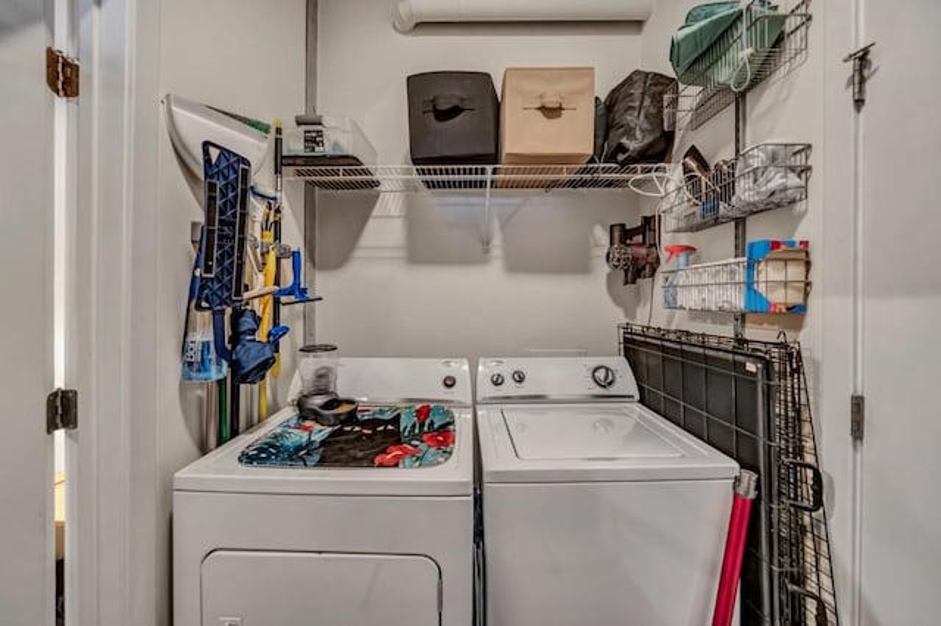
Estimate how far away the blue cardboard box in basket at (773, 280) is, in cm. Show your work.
Opposite edges: (777, 239), (777, 312)
Real size ≈ 19.4 cm
Apparent size = 312 - 239 = 73 px
Focal length ≈ 430 px
Depth = focal length × real size / apparent size = 430 × 19.4 / 73 = 114.3 cm
